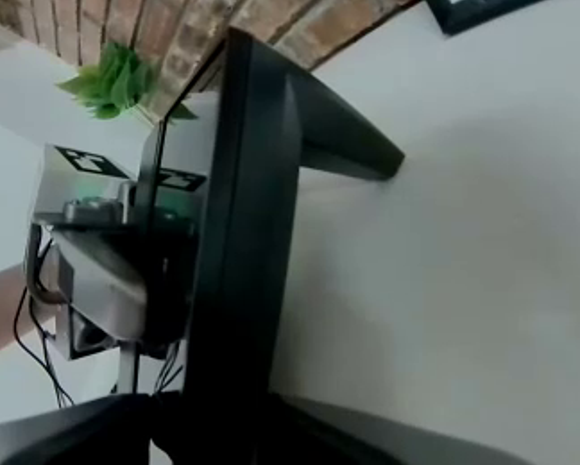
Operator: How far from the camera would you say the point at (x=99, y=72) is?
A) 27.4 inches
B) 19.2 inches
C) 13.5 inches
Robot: C) 13.5 inches
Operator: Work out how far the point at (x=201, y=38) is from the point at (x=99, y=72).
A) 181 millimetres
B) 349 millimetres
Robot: A) 181 millimetres
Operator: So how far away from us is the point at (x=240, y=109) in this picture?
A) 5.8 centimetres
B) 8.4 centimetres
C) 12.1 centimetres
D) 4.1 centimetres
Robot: B) 8.4 centimetres
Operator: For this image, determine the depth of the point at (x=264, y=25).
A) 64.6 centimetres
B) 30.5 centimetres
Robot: B) 30.5 centimetres
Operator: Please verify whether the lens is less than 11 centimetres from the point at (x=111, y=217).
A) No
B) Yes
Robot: A) No
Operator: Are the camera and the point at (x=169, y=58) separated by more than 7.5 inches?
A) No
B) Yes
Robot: B) Yes
